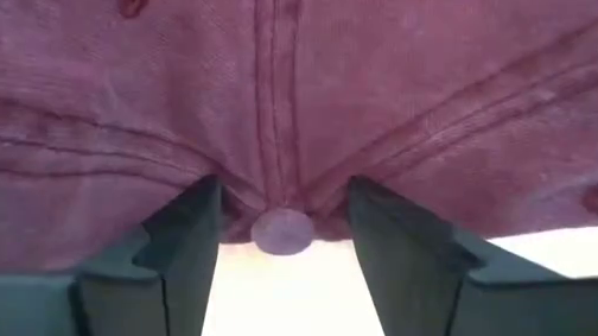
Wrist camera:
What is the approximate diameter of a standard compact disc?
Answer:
About 12 centimetres
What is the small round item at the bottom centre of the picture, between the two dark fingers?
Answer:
It is a pale pinkish disc that resembles a button or a cap.
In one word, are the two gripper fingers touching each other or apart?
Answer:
Apart
Operator check: the cloth seen at (112,151) left or right of TCP? Answer in JSON.
Answer:
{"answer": "left"}
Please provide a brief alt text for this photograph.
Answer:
Gripper over seamed reddish-purple fabric
